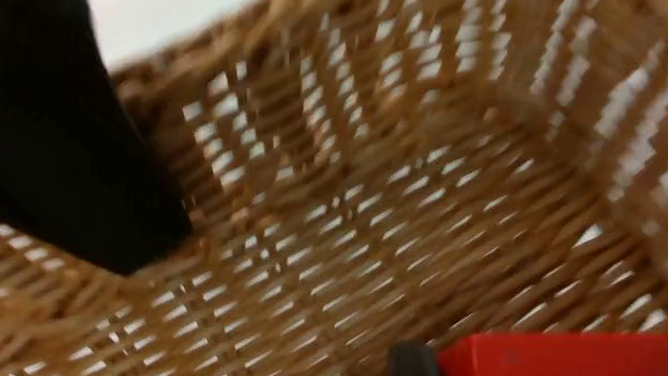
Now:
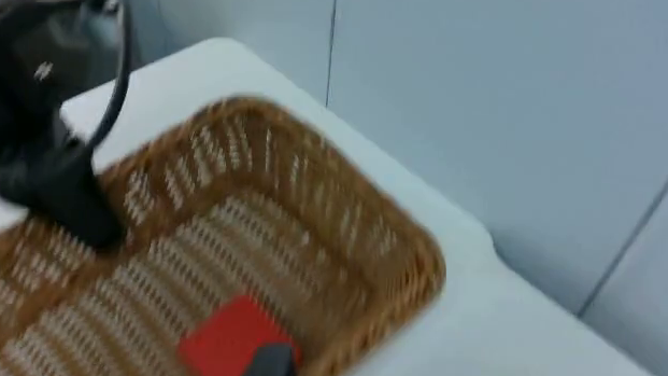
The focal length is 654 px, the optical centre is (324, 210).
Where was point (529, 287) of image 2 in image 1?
out of view
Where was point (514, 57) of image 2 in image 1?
out of view
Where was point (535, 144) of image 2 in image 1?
out of view
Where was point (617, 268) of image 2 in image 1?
out of view
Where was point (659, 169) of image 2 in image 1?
out of view
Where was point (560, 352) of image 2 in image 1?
out of view
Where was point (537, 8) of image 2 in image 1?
out of view
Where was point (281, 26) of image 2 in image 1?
out of view
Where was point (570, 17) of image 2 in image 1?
out of view
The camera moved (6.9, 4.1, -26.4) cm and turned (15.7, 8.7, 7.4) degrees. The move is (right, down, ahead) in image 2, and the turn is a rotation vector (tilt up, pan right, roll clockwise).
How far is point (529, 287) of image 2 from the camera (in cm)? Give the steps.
Same point in image 1: out of view, so can't triangulate
Depth ≈ 69.2 cm
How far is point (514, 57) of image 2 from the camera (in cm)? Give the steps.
Same point in image 1: out of view, so can't triangulate
Depth ≈ 60.1 cm
